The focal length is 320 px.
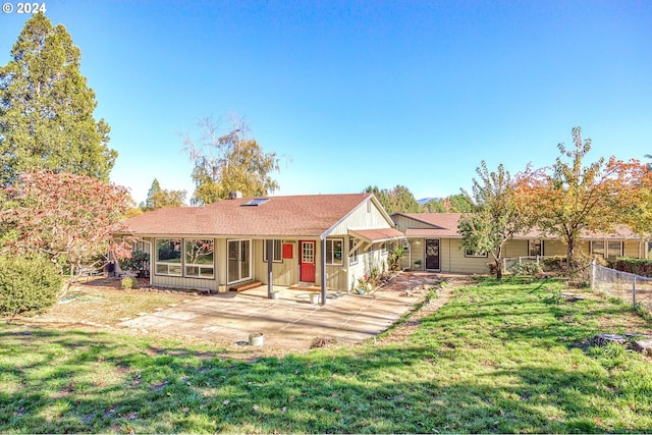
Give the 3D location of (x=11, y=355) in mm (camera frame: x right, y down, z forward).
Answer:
(-5511, 2411, 5574)

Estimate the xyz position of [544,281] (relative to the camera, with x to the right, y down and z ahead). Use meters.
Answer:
(9.46, 2.78, 13.77)

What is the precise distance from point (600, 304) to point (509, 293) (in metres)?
2.86

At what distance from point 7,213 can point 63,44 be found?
11703mm

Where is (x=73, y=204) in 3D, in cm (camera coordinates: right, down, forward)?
(-847, -44, 1068)

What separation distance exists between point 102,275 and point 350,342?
17.0m

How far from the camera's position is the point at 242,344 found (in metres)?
7.48

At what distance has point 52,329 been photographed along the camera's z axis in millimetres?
7559

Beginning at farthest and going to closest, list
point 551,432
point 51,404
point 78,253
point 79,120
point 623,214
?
point 79,120, point 623,214, point 78,253, point 51,404, point 551,432

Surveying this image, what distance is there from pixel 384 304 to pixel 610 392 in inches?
318

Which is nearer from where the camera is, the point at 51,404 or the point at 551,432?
the point at 551,432

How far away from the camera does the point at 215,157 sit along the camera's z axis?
31.2 m

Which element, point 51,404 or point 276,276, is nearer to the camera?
point 51,404

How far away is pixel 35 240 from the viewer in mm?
10320

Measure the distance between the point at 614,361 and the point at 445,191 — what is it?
42240 millimetres

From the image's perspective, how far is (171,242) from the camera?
49.3 feet

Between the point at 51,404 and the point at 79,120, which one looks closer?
the point at 51,404

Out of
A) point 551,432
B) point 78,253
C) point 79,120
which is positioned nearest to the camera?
point 551,432

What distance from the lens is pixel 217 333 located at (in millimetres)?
8383

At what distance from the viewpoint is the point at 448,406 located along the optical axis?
3.95 m

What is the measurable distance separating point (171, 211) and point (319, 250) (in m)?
9.80

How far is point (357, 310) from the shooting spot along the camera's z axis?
11.0 meters

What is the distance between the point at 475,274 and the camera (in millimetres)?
19469
